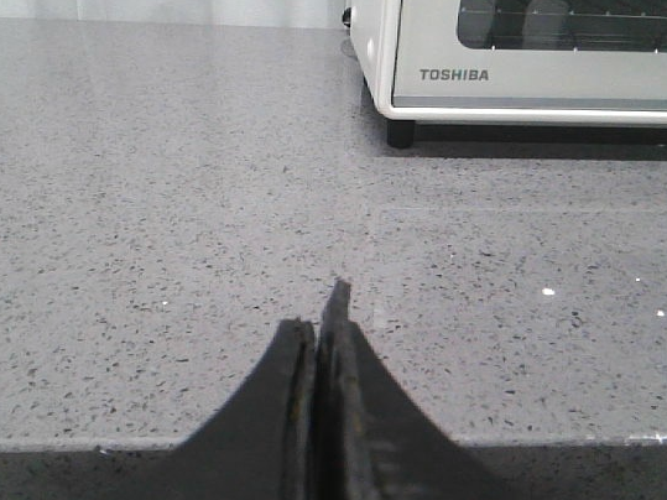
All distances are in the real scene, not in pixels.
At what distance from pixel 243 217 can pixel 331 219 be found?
4.5 centimetres

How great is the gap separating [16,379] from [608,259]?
0.249m

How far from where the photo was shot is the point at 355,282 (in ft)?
0.855

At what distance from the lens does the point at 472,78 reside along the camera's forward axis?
35.7cm

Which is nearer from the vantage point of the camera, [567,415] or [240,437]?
[240,437]

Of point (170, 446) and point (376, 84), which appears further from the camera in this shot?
point (376, 84)

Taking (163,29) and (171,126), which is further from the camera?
(163,29)

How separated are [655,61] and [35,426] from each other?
36.6 cm

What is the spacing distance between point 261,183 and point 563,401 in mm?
200

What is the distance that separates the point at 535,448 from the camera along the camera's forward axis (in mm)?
193

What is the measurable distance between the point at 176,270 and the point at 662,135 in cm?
33.0

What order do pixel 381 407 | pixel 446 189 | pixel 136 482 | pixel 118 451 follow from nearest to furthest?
pixel 136 482 → pixel 381 407 → pixel 118 451 → pixel 446 189

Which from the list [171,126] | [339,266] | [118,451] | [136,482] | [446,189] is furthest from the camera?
[171,126]

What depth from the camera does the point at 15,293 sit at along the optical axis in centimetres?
24.5

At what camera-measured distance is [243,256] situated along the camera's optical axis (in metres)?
0.275

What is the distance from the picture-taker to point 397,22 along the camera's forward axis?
344 millimetres

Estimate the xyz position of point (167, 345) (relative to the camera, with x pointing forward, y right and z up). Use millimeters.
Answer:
(222, -60, -35)

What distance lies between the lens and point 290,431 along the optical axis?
0.079m

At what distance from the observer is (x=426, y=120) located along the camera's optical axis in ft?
1.179

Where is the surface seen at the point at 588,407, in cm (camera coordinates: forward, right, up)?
(20.4, 8.4, -5.2)

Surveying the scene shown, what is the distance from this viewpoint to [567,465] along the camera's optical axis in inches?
7.72

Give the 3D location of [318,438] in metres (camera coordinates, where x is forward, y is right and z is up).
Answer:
(0.105, -0.003, -0.032)

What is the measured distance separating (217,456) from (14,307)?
20.0 centimetres
